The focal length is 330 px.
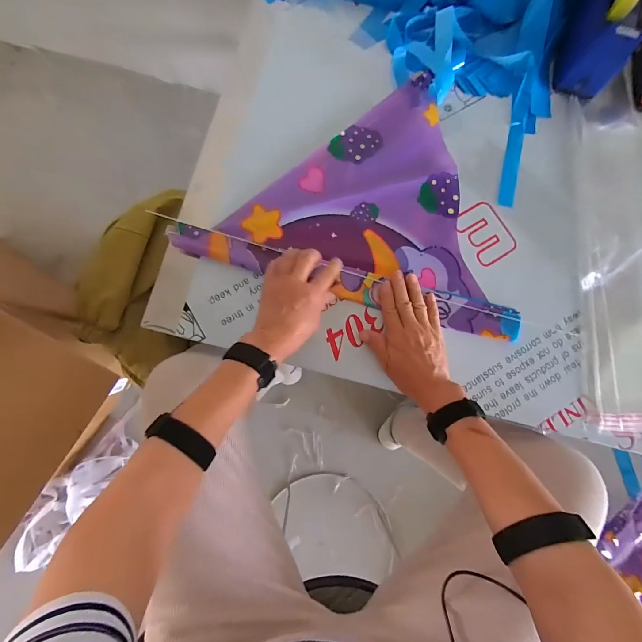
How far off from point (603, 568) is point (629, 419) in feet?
0.992

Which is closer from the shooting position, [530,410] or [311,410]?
[530,410]

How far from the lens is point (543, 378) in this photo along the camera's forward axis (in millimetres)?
464

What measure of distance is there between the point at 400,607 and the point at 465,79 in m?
0.763

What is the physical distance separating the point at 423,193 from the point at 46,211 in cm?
120.0

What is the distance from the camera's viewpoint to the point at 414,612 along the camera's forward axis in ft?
1.212

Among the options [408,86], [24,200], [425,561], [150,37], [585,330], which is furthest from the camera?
[150,37]

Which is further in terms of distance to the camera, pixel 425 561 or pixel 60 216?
pixel 60 216

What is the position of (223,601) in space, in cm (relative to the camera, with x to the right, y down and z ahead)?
(-10.6, 30.4, 35.5)

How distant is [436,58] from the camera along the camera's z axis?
50.7cm

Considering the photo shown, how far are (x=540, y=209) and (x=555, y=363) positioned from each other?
9.02 inches

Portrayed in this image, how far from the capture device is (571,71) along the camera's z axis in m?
0.518

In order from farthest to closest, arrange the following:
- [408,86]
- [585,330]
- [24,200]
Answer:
[24,200] > [408,86] > [585,330]

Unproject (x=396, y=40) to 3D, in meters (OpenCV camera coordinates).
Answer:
(0.125, -0.463, 0.541)

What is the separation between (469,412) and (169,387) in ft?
1.273

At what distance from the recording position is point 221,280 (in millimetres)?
479

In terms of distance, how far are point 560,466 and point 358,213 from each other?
1.483 ft

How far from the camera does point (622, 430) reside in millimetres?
450

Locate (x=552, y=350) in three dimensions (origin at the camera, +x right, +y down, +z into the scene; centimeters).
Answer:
(33.3, 4.2, 47.2)

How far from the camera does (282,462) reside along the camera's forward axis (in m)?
0.853

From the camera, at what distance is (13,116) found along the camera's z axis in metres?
0.942

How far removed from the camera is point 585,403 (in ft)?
1.496

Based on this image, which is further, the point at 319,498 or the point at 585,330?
the point at 319,498
